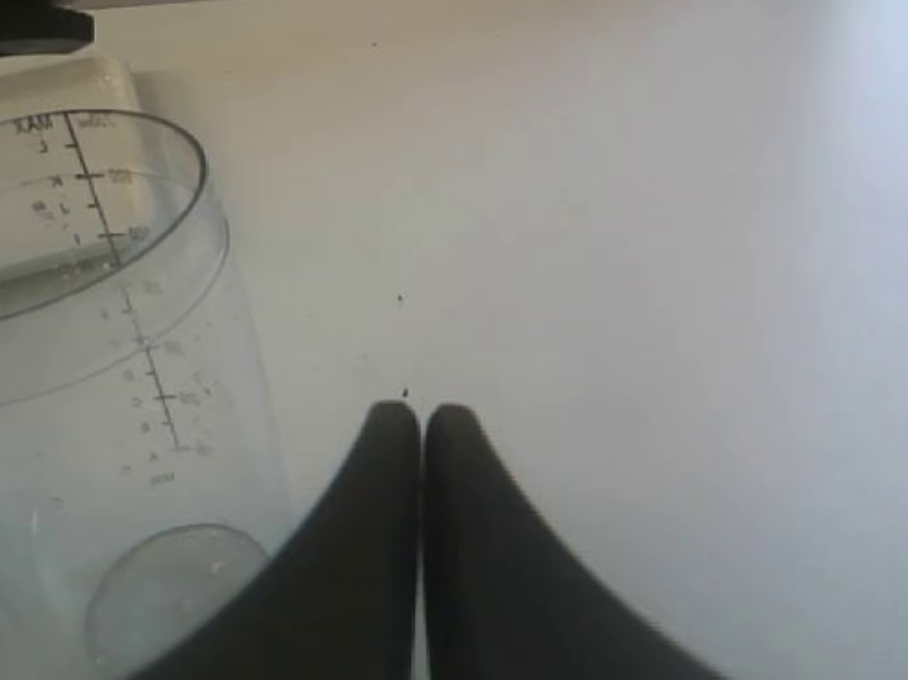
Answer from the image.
how far forward along the gripper's pointing direction is the measuring cup located at (x=41, y=351) relative to the finger tips
The remaining forward travel before the fingers are even with the measuring cup located at (x=41, y=351) is 7.6 centimetres.

How far does the measuring cup located at (x=41, y=351) sit to either side of the jaws?
The TCP must translate sideways to align with the measuring cup located at (x=41, y=351), by 7.9 centimetres to the left.

